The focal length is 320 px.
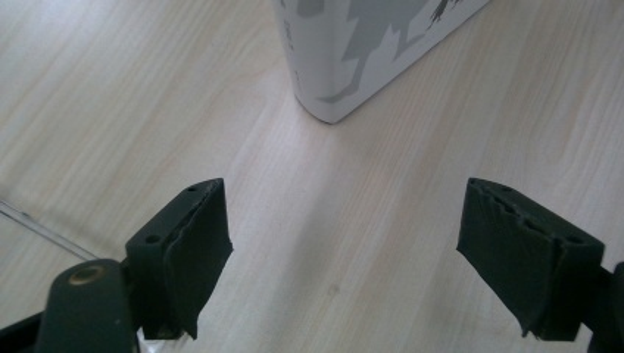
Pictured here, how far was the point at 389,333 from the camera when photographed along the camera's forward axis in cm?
16.0

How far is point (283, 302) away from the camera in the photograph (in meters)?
0.165

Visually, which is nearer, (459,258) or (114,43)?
(459,258)

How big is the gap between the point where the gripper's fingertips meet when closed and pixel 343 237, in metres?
0.062

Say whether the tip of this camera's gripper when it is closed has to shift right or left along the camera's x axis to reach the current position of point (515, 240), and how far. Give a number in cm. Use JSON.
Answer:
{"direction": "right", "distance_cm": 3.0}

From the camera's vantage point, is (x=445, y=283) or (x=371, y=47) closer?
(x=371, y=47)

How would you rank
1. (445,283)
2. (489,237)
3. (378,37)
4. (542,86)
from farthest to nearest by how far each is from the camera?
(542,86) → (445,283) → (378,37) → (489,237)

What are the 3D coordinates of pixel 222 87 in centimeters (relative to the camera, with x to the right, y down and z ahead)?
(-5.3, -5.3, 19.0)

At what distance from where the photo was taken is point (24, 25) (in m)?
0.206

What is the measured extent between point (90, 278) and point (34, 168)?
6.81 inches

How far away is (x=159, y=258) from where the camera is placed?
0.209 ft

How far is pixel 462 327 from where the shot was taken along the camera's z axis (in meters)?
0.159

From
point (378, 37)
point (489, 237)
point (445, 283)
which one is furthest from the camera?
point (445, 283)

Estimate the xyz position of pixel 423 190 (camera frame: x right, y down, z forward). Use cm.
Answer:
(6.0, 0.7, 17.3)

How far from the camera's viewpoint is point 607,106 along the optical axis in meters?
0.180

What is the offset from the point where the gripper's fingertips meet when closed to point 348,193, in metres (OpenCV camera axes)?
(0.010, 0.002, 0.061)

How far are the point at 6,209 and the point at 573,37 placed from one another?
0.345 metres

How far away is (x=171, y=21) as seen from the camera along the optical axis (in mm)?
202

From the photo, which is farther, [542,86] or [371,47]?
[542,86]

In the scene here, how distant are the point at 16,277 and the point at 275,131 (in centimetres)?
16.1

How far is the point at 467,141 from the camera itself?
0.584 feet

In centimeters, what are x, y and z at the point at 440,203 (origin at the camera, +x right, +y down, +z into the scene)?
(6.9, 1.4, 17.2)

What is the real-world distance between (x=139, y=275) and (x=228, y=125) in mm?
131

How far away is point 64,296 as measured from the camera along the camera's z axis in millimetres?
57

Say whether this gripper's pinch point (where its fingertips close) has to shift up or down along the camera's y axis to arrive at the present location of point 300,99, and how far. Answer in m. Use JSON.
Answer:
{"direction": "up", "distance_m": 0.049}

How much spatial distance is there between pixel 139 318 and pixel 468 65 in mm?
201

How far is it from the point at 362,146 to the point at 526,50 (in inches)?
4.53
